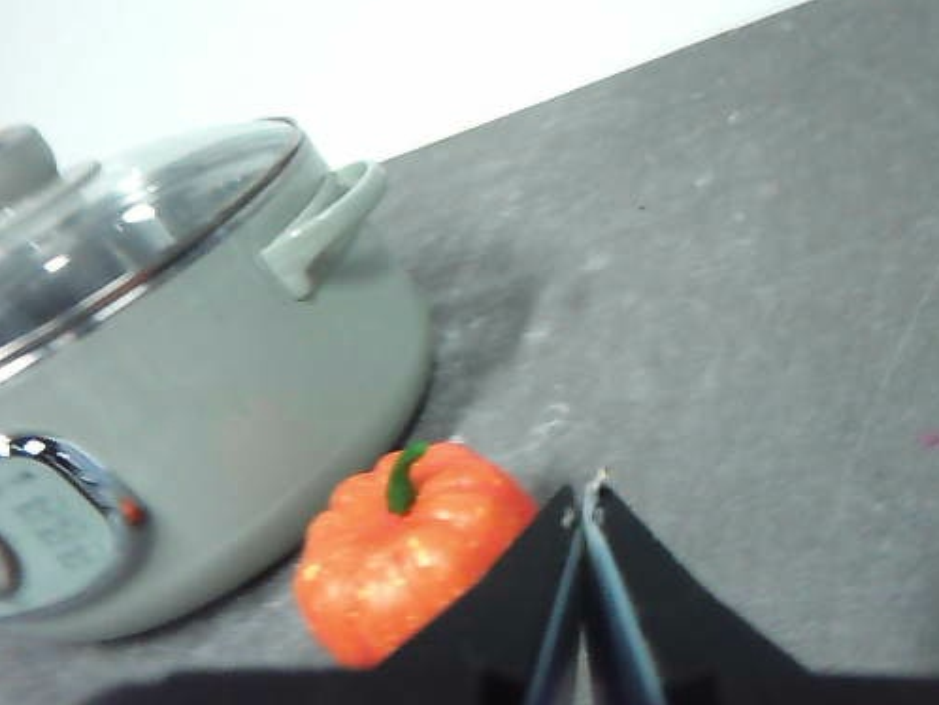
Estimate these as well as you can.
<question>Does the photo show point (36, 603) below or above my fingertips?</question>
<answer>Below</answer>
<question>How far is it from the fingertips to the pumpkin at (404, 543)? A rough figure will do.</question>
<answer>15 centimeters</answer>
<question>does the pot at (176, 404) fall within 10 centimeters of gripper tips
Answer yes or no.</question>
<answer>No</answer>
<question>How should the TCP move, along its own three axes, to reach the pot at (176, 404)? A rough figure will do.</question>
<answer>15 centimeters to the left / 6 centimeters down / 17 centimeters forward</answer>
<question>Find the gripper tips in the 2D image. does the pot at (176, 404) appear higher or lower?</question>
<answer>Higher</answer>
